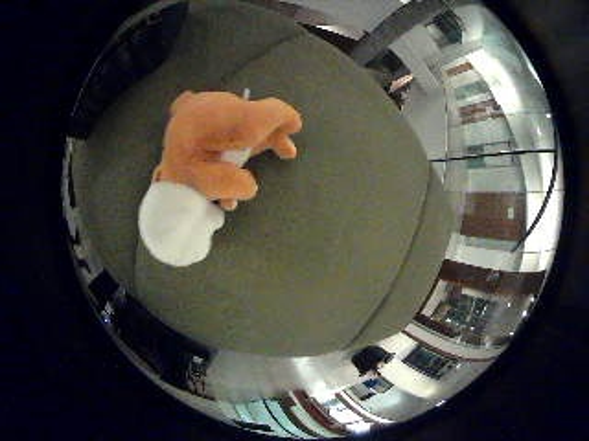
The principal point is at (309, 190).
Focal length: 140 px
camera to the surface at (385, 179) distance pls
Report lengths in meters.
I'd say 0.27 meters.
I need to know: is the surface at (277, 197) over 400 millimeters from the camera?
no
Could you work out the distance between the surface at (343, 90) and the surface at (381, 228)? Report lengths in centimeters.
My estimate is 29 centimeters.
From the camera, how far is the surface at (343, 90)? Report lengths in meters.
0.23 meters from the camera.
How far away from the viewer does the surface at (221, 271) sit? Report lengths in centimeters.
15 centimeters from the camera.
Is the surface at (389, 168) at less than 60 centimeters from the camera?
yes
